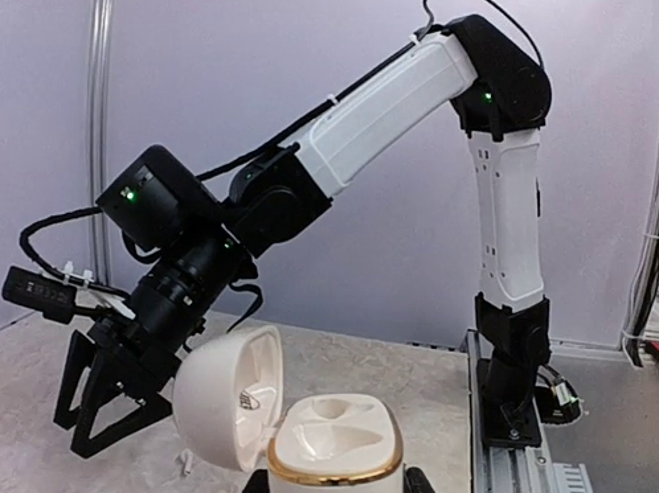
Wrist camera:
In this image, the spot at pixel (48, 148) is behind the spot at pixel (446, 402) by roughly 175 mm.
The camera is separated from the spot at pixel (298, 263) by 807 mm.
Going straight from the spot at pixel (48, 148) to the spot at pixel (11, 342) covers 353 mm.
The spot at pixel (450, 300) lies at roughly 757 mm from the camera.
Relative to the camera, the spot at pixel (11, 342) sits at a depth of 584 mm.
